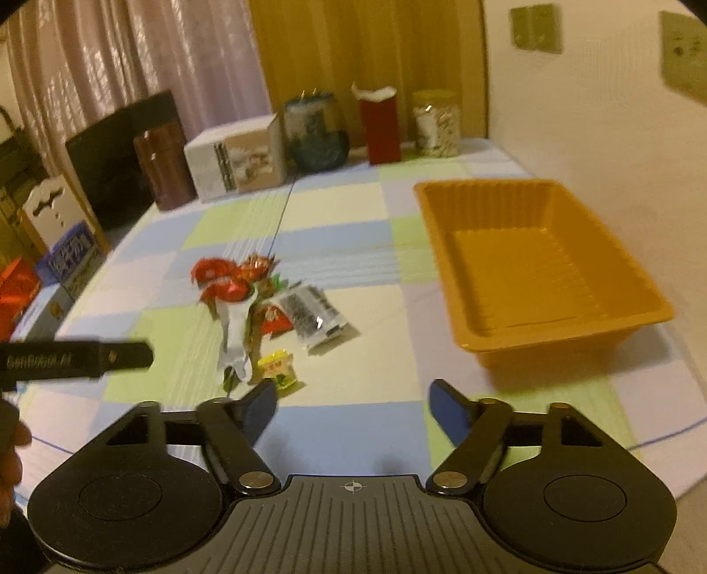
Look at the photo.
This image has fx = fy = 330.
Between point 307,288 and point 384,407, which is nearer the lens?
a) point 307,288
b) point 384,407
b
Along the camera's depth axis, how much farther is point 574,193 than point 522,339?
a) 8.2 inches
b) 12.5 inches
a
Depth check: is point 362,243 in front of point 453,401 from the camera's point of view?
a) No
b) Yes
a
Tell me how far into the scene point 426,202 sits, measured from the camera.
a) 14.1 inches
b) 6.6 inches
a
distance point 384,407 and point 307,288
a) 6.1 inches
b) 9.7 inches
a
